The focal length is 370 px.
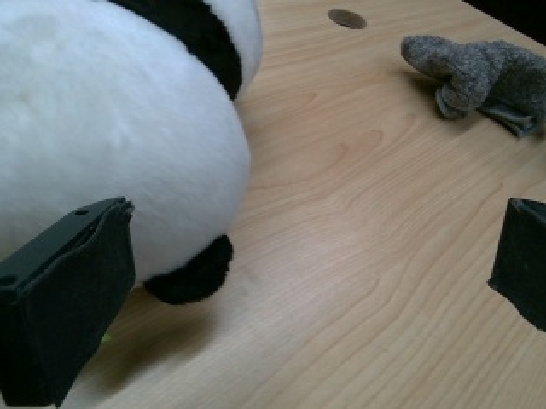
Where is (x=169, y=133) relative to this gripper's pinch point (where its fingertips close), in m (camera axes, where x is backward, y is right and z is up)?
(-0.014, -0.045, 0.026)

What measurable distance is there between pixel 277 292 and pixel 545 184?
256mm

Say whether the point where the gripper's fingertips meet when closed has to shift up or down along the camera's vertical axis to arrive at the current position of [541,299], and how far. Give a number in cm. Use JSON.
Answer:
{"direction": "down", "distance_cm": 1.8}

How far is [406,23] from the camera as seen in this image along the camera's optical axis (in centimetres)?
46.9

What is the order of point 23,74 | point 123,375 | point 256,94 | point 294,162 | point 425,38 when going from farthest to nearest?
point 425,38 → point 256,94 → point 294,162 → point 123,375 → point 23,74

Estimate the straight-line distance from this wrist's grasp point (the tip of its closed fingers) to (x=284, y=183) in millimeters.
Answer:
140

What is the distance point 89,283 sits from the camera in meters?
0.073

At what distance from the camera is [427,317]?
0.205 meters

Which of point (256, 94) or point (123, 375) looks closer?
point (123, 375)

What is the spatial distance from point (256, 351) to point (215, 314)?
2.7 centimetres

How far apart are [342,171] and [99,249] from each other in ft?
0.698

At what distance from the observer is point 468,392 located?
18.3cm

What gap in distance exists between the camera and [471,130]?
336mm

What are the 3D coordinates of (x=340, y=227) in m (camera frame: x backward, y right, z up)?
(-0.235, 0.043, -0.015)

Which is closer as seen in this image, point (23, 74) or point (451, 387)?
point (23, 74)

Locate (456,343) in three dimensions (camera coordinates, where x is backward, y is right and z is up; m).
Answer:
(-0.199, 0.099, -0.075)

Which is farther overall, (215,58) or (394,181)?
(394,181)

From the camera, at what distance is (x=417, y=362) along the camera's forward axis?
0.617 feet

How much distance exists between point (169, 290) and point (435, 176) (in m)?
0.224

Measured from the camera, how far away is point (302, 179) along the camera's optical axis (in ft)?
0.841

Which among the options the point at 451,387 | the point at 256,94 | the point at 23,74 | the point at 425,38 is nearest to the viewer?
the point at 23,74

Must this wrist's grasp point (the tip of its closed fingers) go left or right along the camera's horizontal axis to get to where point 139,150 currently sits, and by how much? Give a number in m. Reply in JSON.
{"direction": "left", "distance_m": 0.053}

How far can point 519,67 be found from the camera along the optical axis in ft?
1.068

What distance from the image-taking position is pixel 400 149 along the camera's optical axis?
0.299m

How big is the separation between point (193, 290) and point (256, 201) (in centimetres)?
9.6

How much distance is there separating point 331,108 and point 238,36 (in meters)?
0.145

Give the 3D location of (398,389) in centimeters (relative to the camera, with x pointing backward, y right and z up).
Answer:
(-17.8, 6.1, -9.0)
